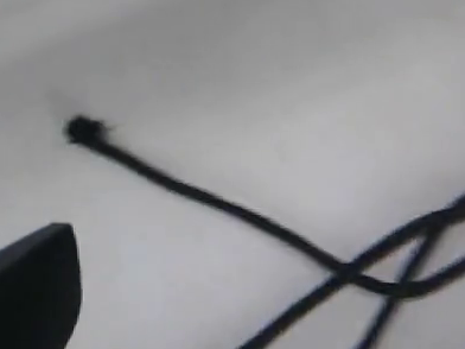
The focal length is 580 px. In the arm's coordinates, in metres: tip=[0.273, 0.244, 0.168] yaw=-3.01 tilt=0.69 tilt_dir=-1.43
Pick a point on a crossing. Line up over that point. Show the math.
Crossing: pixel (394, 283)
Going straight down, the gripper lands at: (296, 312)
Offset right in the image ≈ 0.049 m
Offset up in the image ≈ 0.015 m
Image right, in the arm's axes = (cos(yaw), sin(yaw)) = (cos(-3.01), sin(-3.01)) = (-0.991, -0.131)
Image up, in the arm's axes = (-sin(yaw), cos(yaw)) = (0.131, -0.991)
Move = offset right × image right + offset up × image up = 0.049 × (-0.991, -0.131) + 0.015 × (0.131, -0.991) = (-0.047, -0.021) m
New position = tip + move = (0.273, 0.244) + (-0.047, -0.021) = (0.226, 0.223) m
Length of the move = √((-0.047)² + (-0.021)²) = 0.051 m
Lined up to begin with (within 0.02 m)? 0.051 ≥ 0.02, so no
